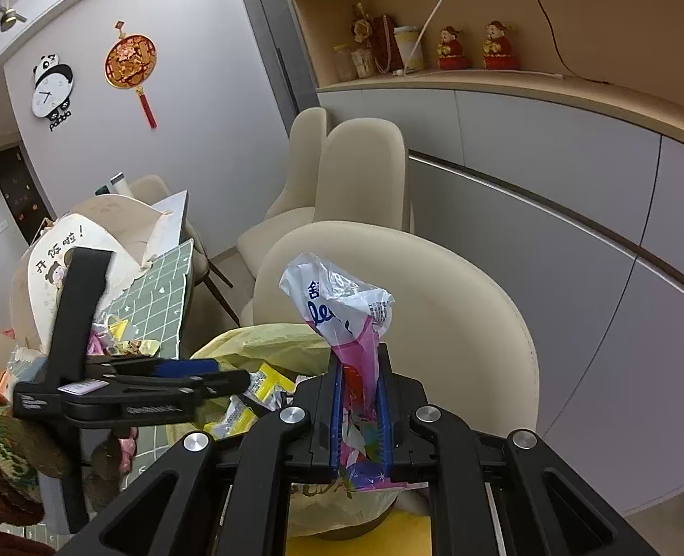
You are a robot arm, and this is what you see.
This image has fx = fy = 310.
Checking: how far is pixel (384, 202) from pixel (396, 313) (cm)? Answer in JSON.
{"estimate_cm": 45.2}
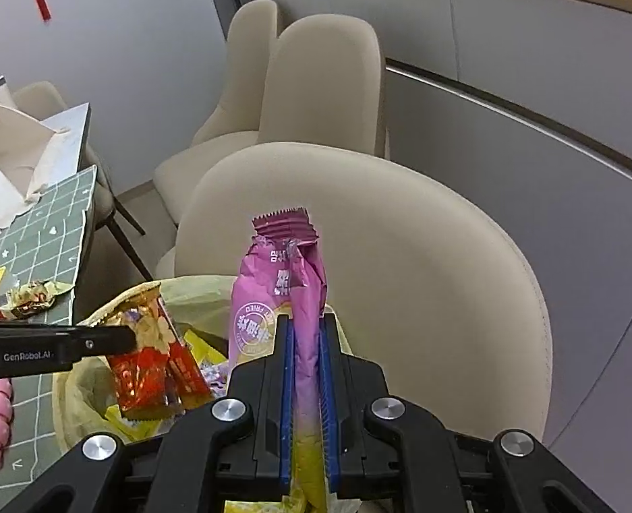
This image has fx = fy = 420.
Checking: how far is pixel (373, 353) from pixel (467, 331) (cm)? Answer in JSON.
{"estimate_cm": 8.4}
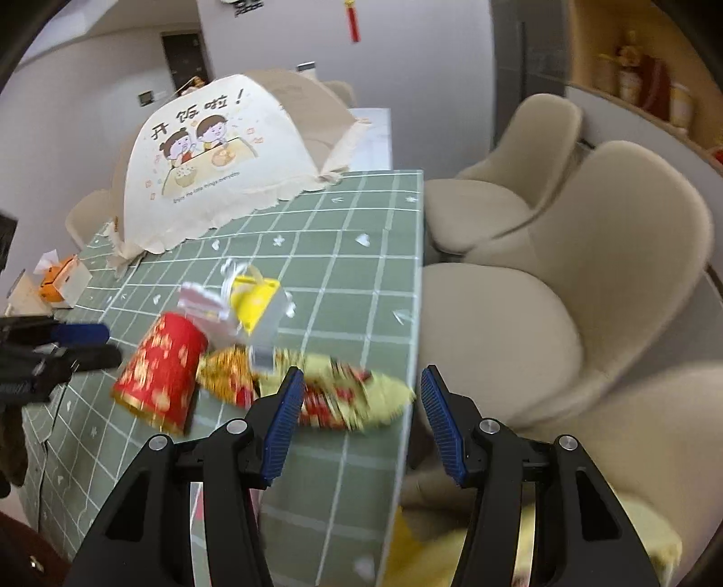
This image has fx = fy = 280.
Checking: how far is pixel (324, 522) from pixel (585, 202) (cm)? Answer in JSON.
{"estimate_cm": 71.0}
